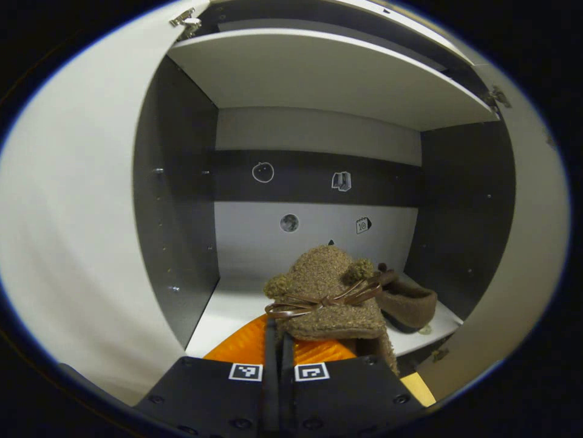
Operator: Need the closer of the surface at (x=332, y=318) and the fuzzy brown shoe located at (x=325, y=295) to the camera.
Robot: That's the surface at (x=332, y=318).
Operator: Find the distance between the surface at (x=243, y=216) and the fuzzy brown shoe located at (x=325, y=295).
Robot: ~309 millimetres
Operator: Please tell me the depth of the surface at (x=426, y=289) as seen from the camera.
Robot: The surface at (x=426, y=289) sits about 246 millimetres away.
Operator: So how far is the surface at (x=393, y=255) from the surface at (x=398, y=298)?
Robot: 197 millimetres
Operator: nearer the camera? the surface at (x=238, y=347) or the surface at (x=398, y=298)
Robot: The surface at (x=238, y=347) is closer.
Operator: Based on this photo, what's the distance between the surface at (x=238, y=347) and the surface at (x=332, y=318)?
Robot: Roughly 57 millimetres in a straight line.
